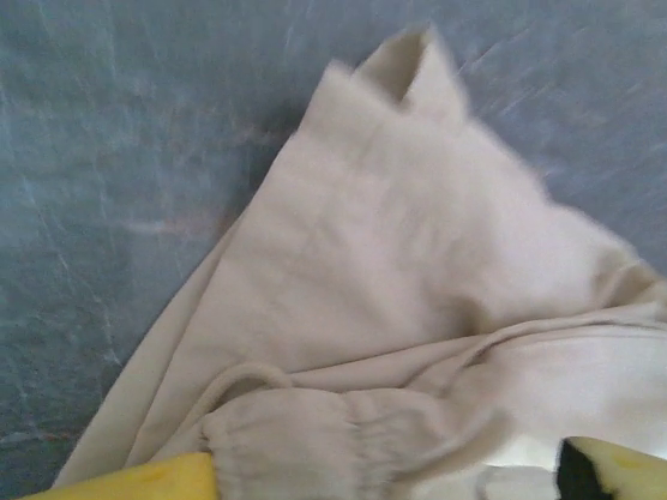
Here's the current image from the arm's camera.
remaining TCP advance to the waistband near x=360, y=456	0.021 m
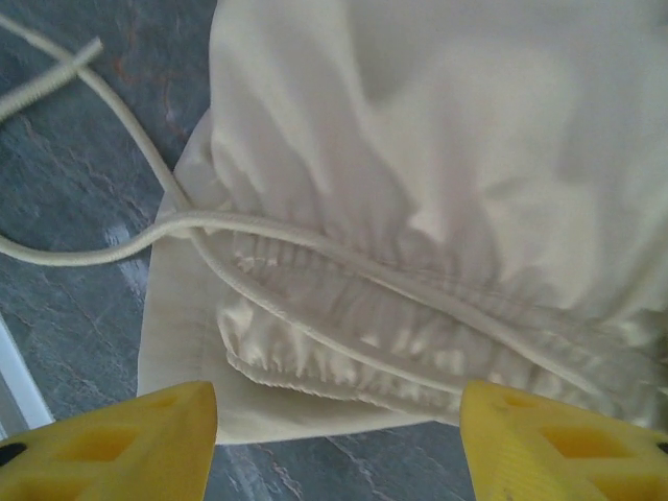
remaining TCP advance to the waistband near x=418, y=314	0.037 m
